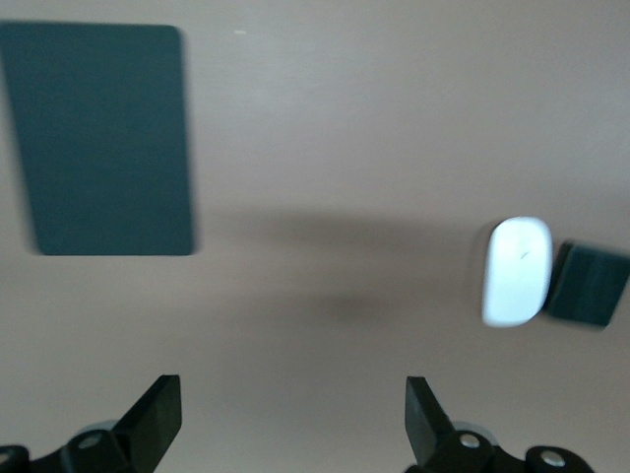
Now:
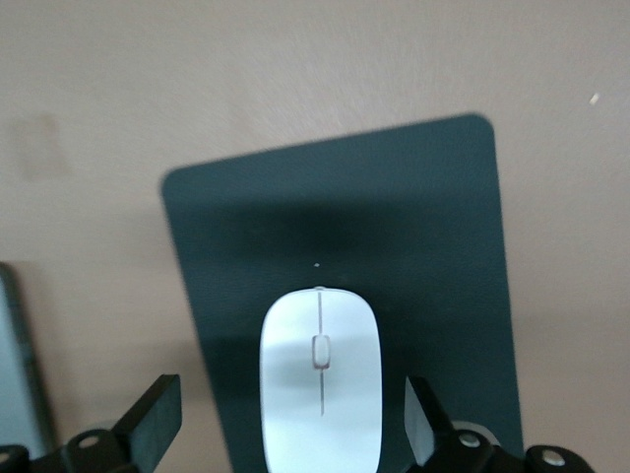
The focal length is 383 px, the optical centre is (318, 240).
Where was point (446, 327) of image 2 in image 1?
[151, 151]
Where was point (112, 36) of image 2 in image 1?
out of view
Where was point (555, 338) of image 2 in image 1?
[214, 170]
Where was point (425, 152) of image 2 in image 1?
[142, 44]
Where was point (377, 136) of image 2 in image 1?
[116, 30]
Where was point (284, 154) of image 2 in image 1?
[62, 28]
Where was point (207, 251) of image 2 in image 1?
[14, 77]
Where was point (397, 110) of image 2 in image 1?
[127, 17]
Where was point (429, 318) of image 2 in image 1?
[142, 143]
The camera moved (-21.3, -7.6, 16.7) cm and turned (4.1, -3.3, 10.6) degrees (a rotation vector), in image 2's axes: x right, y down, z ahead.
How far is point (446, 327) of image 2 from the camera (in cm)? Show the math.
In image 1: (151, 151)
Lens distortion: small
Corrected for the turn = (151, 151) rotated by (-4.1, 3.3, -10.6) degrees = (168, 210)
Parallax in x = 168 - 446 = -278 px
Pixels from centre = 168 - 318 = -150 px
Depth = (focal length · move right - pixels from centre · move ahead) / parallax = (383 · (-21.3) - (-150) · 16.7) / (-278) = (-8157.9 - (-2505)) / (-278) = -5652.9 / (-278) = 20.3 cm
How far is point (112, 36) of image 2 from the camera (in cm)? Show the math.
In image 1: out of view, so can't triangulate
Depth ≈ 17.2 cm
